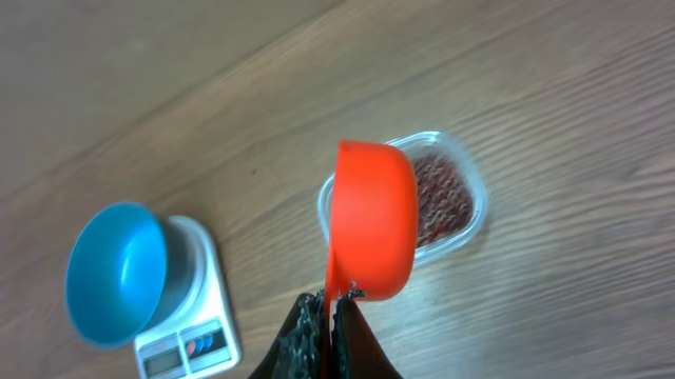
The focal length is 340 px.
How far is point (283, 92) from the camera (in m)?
0.505
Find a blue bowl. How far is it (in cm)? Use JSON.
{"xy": [116, 275], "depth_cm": 47.2}
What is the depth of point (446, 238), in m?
0.314
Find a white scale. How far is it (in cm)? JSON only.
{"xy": [186, 347], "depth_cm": 44.5}
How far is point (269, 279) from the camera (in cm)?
44.6
